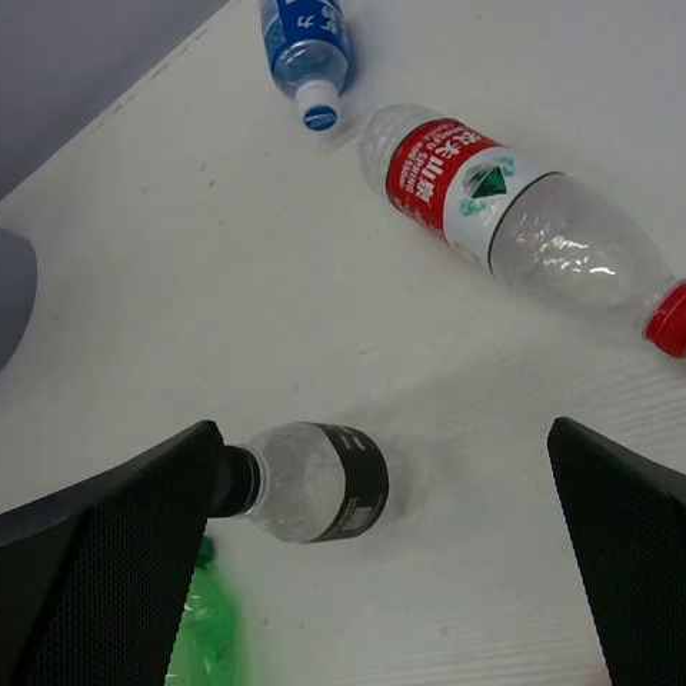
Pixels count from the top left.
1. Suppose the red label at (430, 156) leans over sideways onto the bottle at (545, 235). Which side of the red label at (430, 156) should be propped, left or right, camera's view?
right
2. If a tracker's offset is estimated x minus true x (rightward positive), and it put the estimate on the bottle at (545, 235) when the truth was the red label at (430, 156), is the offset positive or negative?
positive
